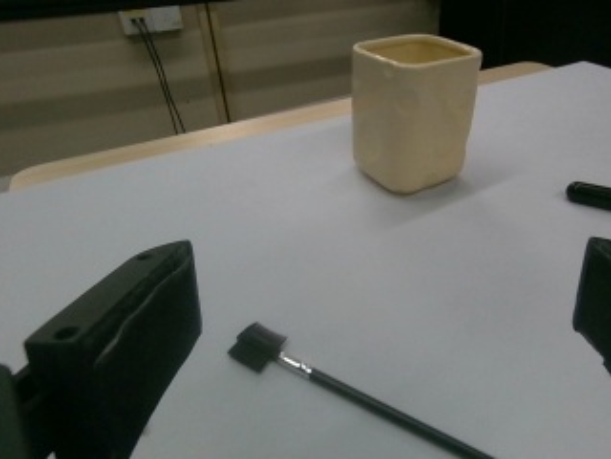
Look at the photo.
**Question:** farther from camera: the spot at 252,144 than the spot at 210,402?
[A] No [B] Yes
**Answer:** B

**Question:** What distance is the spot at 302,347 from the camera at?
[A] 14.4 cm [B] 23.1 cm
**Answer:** B

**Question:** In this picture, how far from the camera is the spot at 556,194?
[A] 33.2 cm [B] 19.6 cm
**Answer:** A

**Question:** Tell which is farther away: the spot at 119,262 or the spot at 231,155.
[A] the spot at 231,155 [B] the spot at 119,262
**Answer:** A

